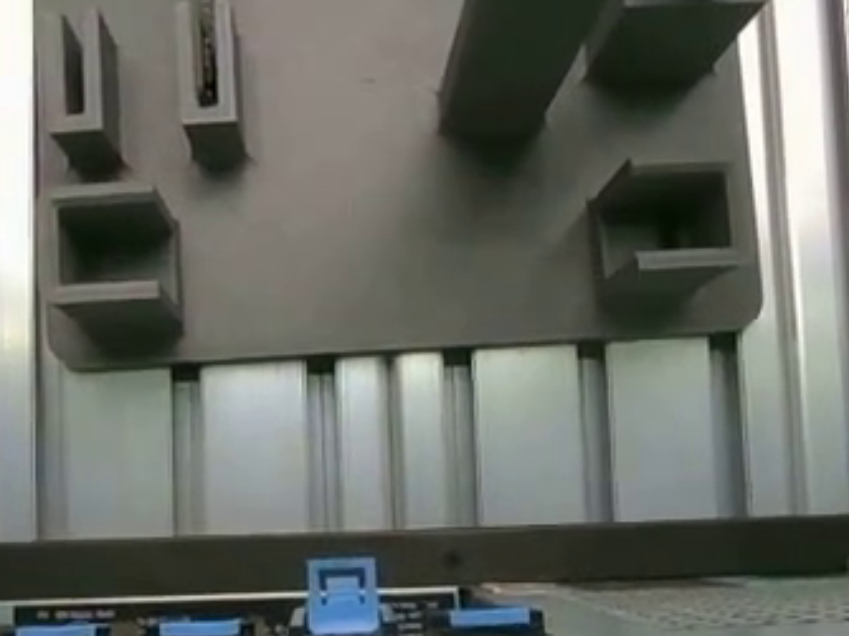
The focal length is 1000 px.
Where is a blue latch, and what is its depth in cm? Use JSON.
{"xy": [345, 604], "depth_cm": 15.5}
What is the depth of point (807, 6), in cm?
30.8
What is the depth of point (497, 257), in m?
0.294
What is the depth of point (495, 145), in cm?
29.7
